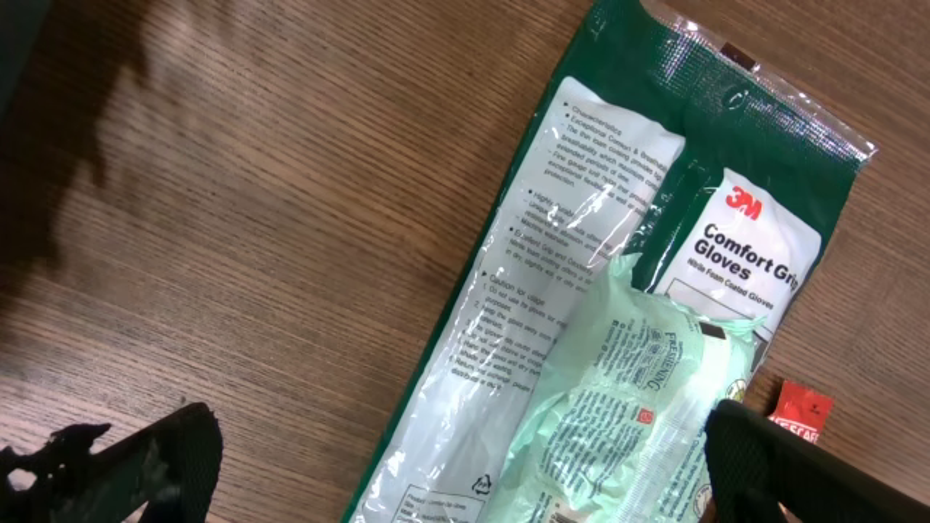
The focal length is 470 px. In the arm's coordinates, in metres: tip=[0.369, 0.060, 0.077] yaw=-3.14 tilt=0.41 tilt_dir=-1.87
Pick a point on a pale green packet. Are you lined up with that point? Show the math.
Pale green packet: at (644, 362)
Going straight down, the gripper lands at: (435, 335)
Offset right in the image ≈ 0.065 m
Offset up in the image ≈ -0.001 m
Image right, in the arm's axes = (cos(yaw), sin(yaw)) = (cos(-3.14), sin(-3.14)) = (-1.000, -0.002)
Image up, in the arm's axes = (-sin(yaw), cos(yaw)) = (0.002, -1.000)
Move = offset right × image right + offset up × image up = 0.065 × (-1.000, -0.002) + (-0.001) × (0.002, -1.000) = (-0.065, 0.001) m
New position = tip + move = (0.369, 0.060) + (-0.065, 0.001) = (0.304, 0.061) m
Length of the move = √((-0.065)² + 0.001²) = 0.065 m
Lined up (within 0.02 m)? 0.065 ≥ 0.02, so no
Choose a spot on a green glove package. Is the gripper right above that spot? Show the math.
Green glove package: at (686, 166)
Going straight down, the gripper lands at: (435, 335)
Offset right in the image ≈ 0.095 m
Offset up in the image ≈ 0.066 m
Image right, in the arm's axes = (cos(yaw), sin(yaw)) = (cos(-3.14), sin(-3.14)) = (-1.000, -0.002)
Image up, in the arm's axes = (-sin(yaw), cos(yaw)) = (0.002, -1.000)
Move = offset right × image right + offset up × image up = 0.095 × (-1.000, -0.002) + 0.066 × (0.002, -1.000) = (-0.095, -0.066) m
New position = tip + move = (0.369, 0.060) + (-0.095, -0.066) = (0.274, -0.006) m
Length of the move = √((-0.095)² + (-0.066)²) = 0.116 m
Lined up (within 0.02 m)? 0.116 ≥ 0.02, so no
